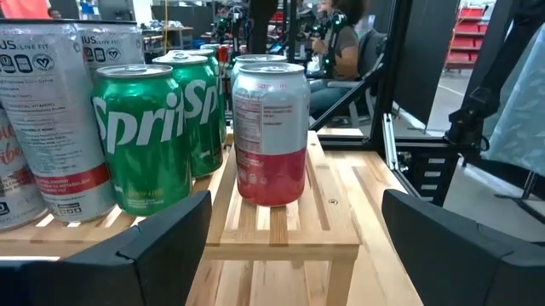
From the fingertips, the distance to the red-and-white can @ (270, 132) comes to 12 cm.
